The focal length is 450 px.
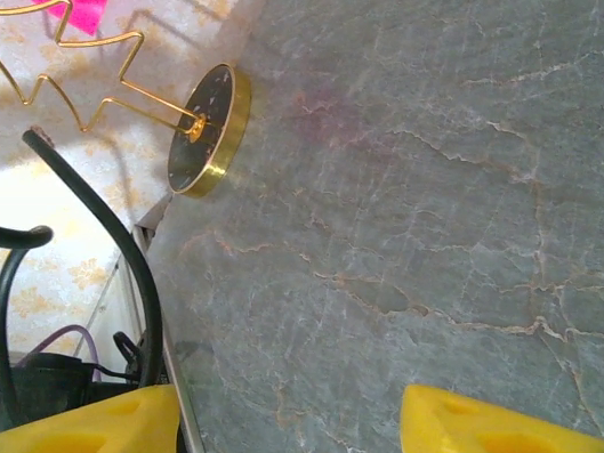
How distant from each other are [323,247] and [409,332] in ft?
0.30

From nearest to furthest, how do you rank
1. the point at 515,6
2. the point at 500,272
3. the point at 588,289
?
the point at 588,289 < the point at 500,272 < the point at 515,6

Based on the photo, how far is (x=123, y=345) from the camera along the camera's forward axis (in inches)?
17.60

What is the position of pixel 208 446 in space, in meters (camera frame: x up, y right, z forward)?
(-0.175, -0.074, 0.345)

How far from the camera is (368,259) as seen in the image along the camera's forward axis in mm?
269

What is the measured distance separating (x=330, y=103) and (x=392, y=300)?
17.1 centimetres

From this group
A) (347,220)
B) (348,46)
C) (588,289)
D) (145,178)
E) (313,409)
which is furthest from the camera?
(145,178)

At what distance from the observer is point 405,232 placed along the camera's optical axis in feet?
0.83

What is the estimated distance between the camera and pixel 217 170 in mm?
457

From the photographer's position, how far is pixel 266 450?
11.46 inches

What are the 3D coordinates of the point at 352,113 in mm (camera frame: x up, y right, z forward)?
(80, 36, 321)

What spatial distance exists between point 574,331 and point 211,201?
36.2 centimetres

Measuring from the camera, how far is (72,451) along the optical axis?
2.73 inches

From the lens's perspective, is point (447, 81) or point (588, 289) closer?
point (588, 289)

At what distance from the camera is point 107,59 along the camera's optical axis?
0.54 metres

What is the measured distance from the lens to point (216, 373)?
0.37m

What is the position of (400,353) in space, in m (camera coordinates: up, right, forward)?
(-0.066, 0.051, 0.232)

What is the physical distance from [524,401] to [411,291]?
75 mm

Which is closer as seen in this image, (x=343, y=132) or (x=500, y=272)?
(x=500, y=272)

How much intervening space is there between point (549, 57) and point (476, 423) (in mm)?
201

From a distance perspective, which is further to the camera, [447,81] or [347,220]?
[347,220]

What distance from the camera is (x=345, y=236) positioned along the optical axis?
0.953 ft

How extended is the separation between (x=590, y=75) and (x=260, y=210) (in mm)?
251
